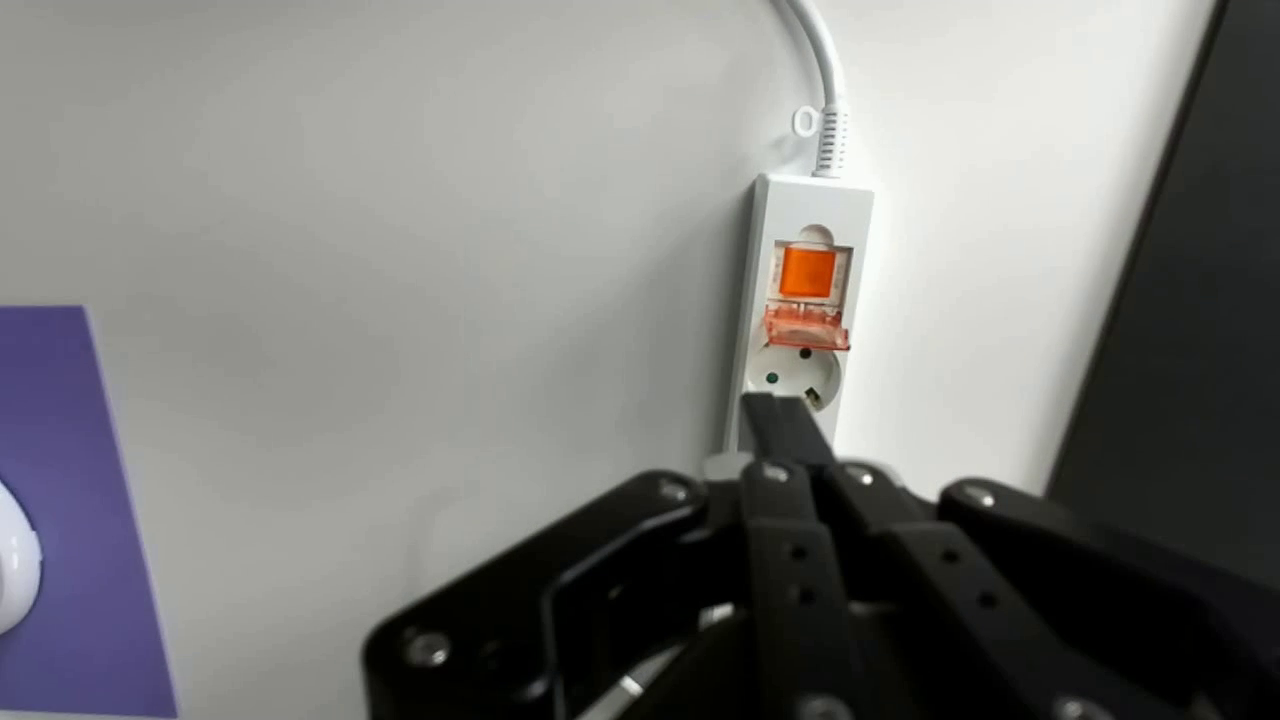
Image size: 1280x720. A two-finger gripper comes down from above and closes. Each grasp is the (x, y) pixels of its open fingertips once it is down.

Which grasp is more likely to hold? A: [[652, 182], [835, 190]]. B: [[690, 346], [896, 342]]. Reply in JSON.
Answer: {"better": "B", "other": "finger_hits_object"}

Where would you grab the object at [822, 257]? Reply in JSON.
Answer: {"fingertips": [[722, 286], [879, 302]]}

